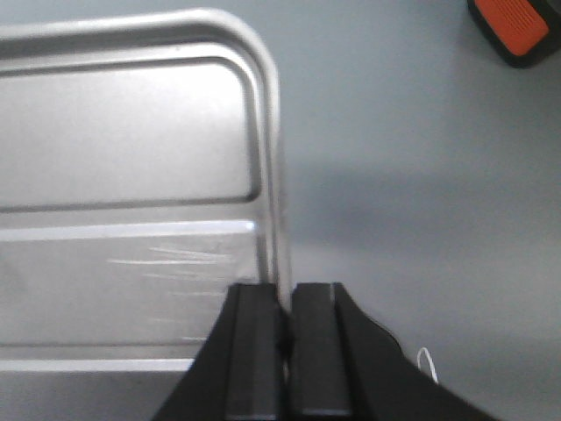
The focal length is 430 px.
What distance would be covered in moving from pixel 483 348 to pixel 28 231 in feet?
3.472

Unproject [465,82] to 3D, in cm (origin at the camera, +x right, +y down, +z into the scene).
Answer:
(44.8, -27.9, 106.5)

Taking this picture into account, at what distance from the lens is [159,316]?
0.140m

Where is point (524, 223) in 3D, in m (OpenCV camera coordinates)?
(0.579, 0.063, 1.040)

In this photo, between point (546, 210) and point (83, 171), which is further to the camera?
point (546, 210)

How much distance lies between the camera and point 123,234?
5.25 inches

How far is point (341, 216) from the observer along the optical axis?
104.2 centimetres

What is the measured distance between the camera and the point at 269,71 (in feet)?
0.362

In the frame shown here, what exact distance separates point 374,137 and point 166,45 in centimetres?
98.5

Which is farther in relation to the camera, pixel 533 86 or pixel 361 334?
pixel 533 86

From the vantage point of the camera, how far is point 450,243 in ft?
3.337

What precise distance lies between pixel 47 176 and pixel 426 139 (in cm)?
101.8

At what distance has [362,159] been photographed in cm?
105.5

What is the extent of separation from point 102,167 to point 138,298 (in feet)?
0.147

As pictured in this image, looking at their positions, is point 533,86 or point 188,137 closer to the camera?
point 188,137

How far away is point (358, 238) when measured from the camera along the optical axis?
1.027 metres

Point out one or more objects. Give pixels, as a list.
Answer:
- orange-and-black case (517, 26)

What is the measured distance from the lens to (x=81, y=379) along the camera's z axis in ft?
0.478
